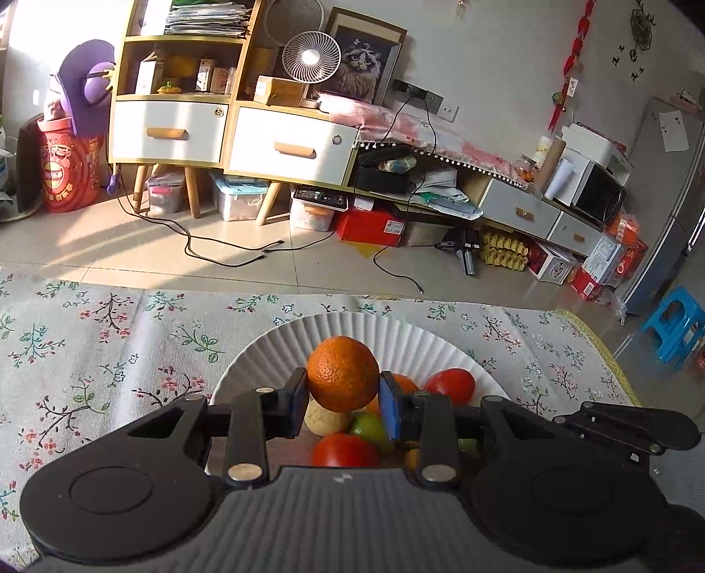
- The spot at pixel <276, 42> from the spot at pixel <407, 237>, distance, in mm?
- around 842 mm
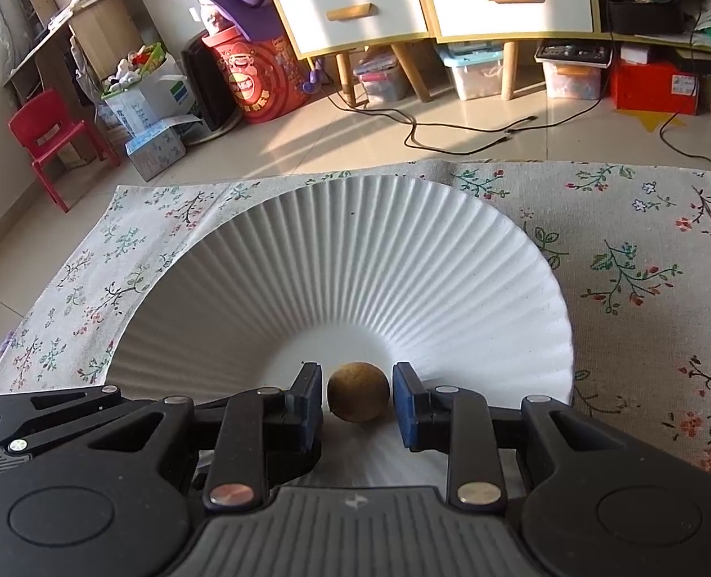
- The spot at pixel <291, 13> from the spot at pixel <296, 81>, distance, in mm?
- around 298 mm
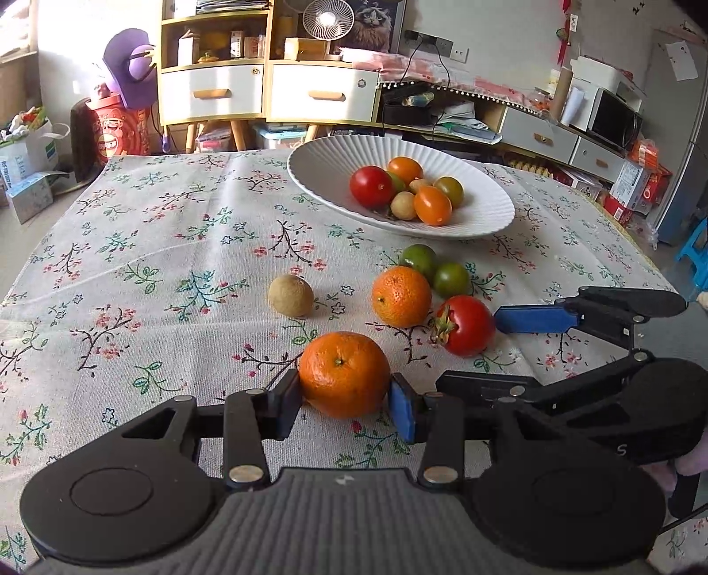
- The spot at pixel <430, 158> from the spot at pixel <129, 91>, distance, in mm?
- around 1116 mm
